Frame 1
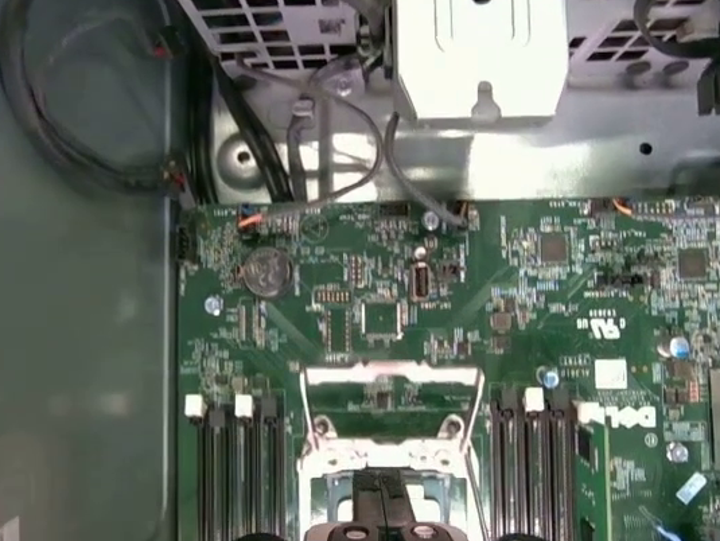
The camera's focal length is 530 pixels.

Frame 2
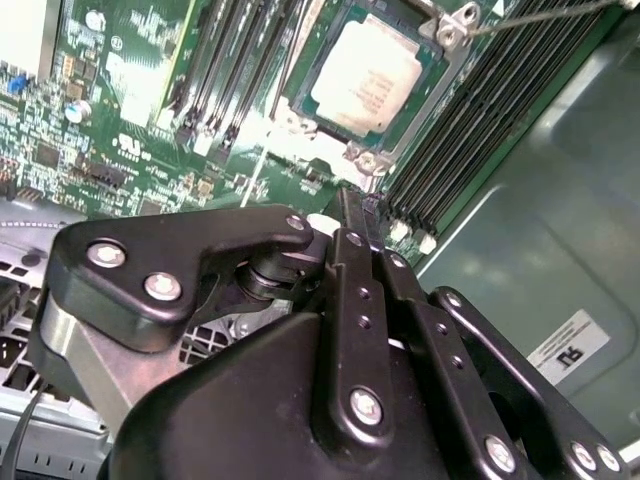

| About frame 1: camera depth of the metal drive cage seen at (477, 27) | 15.1 cm. |
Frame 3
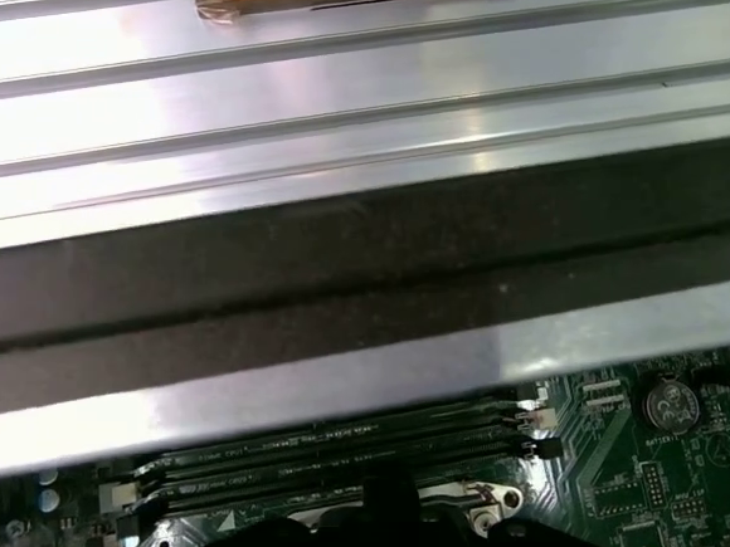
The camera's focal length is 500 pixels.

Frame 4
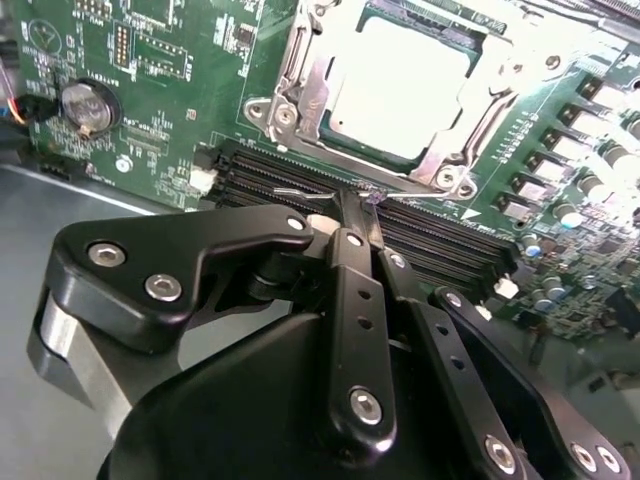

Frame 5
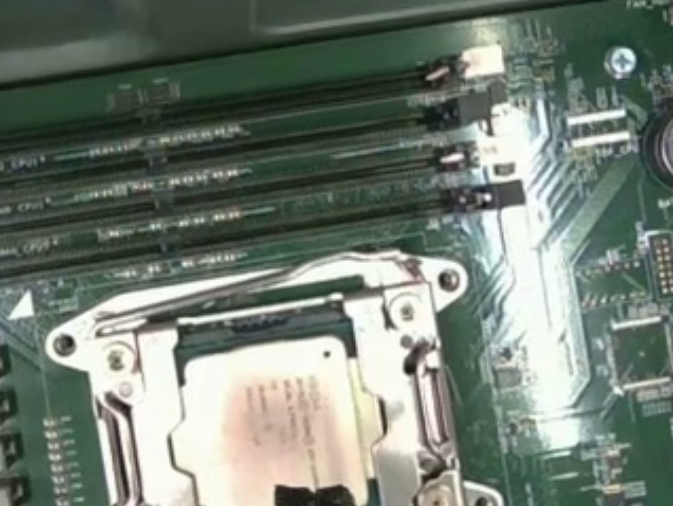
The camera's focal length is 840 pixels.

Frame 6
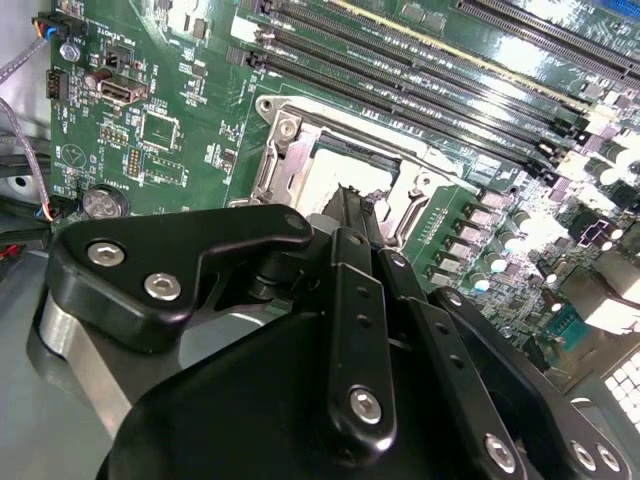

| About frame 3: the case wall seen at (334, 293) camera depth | 4.2 cm. |
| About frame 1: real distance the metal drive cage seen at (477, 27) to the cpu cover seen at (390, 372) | 13.7 cm. |
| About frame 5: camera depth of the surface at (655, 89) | 21.5 cm. |
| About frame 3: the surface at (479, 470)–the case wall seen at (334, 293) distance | 16.2 cm. |
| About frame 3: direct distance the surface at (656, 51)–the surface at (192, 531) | 29.2 cm. |
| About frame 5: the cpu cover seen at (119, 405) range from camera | 19.7 cm. |
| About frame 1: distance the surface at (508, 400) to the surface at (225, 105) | 18.6 cm. |
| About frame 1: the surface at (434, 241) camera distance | 23.0 cm. |
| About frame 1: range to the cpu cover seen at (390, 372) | 22.6 cm. |
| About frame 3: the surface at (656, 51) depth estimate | 24.2 cm. |
